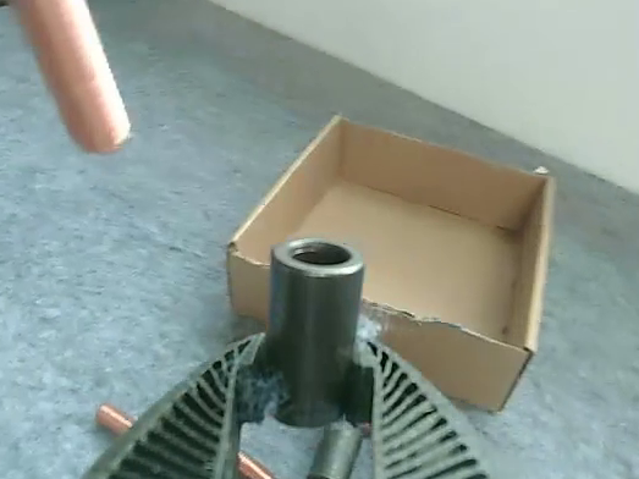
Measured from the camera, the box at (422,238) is 37 centimetres away.
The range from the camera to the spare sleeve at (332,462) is 23 centimetres.
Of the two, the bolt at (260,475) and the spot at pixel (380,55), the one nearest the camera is the bolt at (260,475).
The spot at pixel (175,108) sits 47 centimetres from the camera.
